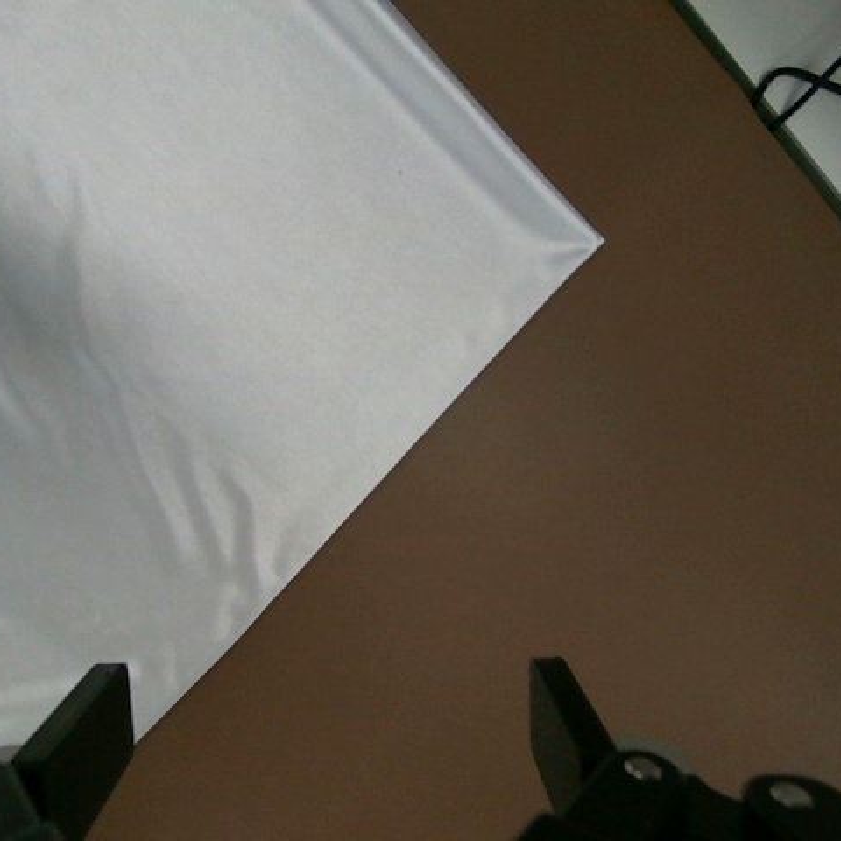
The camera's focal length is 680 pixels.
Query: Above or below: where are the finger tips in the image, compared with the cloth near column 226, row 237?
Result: In the image, the finger tips are below the cloth near column 226, row 237.
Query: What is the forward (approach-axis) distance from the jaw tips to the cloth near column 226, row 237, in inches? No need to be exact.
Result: Something like 14 in.
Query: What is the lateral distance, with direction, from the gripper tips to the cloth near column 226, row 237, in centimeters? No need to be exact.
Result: Approximately 10 cm left.
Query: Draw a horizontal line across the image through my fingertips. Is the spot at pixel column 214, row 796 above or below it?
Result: The spot at pixel column 214, row 796 appears below the fingertips in the image.
